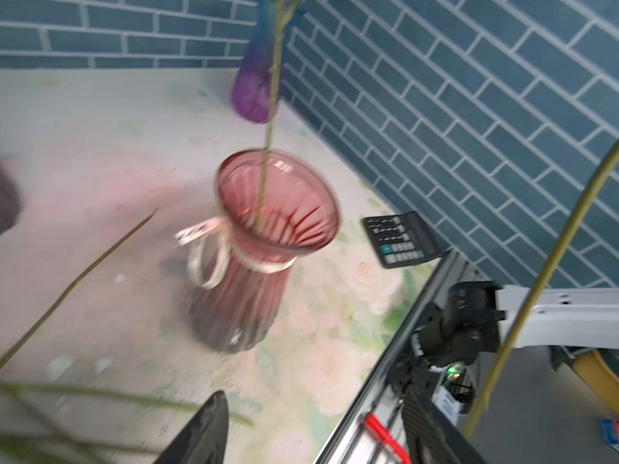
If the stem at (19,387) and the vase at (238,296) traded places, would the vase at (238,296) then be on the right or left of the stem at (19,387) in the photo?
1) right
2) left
2
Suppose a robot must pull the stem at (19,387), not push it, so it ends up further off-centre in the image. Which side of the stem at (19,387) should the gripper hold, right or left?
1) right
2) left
2
